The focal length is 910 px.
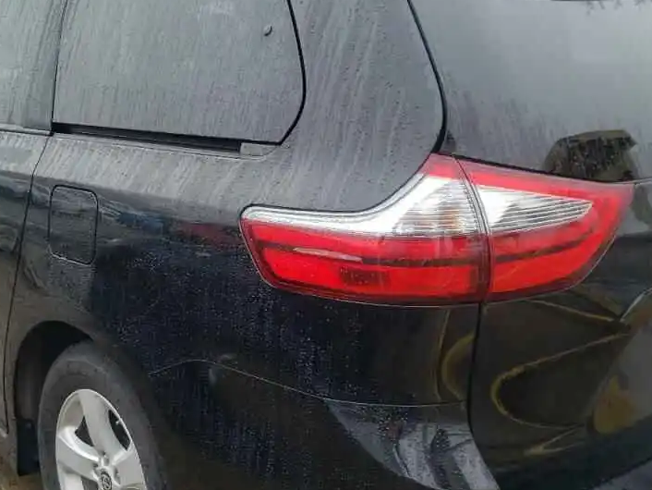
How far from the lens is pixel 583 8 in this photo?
1.91 meters

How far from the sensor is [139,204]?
2.04m

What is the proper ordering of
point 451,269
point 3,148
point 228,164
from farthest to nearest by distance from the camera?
point 3,148 → point 228,164 → point 451,269

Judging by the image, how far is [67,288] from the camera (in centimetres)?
225

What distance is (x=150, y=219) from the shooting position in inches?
79.0

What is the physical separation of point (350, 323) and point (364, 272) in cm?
10

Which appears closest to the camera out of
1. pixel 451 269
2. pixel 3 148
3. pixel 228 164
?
pixel 451 269

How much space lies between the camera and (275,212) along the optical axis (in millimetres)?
1750

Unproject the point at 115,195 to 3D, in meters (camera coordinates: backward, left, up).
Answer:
(-2.11, 0.49, 0.12)

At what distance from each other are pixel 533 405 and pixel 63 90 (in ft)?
4.90

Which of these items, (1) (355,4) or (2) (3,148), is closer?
(1) (355,4)

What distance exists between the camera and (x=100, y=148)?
2.26 m

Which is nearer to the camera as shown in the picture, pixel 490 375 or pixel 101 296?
pixel 490 375

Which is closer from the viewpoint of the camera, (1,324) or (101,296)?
(101,296)

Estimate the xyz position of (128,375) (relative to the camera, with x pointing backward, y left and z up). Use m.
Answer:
(-2.10, 0.46, -0.31)

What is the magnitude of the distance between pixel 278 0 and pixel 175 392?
0.87 meters

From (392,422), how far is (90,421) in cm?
103

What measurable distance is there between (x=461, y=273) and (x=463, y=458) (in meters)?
0.34

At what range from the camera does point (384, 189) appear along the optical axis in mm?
1656

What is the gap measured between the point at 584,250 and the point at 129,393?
3.57 ft

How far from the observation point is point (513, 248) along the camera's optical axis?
1624 millimetres

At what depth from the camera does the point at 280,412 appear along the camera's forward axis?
1.76 metres

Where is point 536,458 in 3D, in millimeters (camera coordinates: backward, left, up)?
(-1791, -410, -417)
